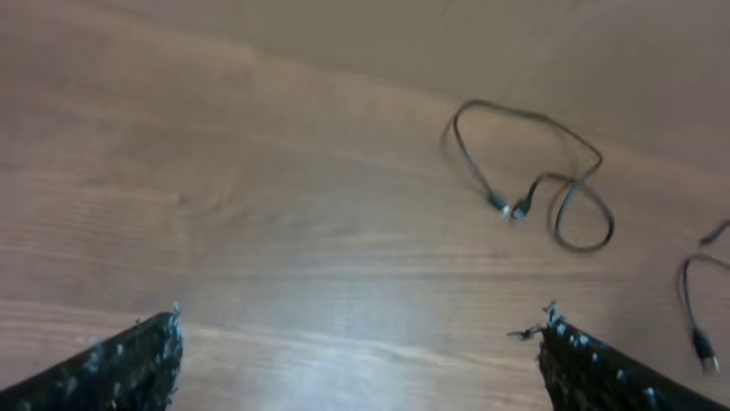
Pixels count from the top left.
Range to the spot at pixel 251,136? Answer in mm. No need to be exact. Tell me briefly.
The depth is 439 millimeters.
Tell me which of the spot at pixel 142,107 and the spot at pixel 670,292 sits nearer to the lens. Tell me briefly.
It's the spot at pixel 142,107.
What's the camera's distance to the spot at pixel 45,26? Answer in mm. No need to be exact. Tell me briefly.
Roughly 442 millimeters.
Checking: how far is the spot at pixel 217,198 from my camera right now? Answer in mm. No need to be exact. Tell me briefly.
Its depth is about 388 millimeters.
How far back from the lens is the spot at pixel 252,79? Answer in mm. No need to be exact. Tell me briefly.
485 millimeters.
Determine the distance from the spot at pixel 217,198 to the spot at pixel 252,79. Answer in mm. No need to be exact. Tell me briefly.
185 millimeters
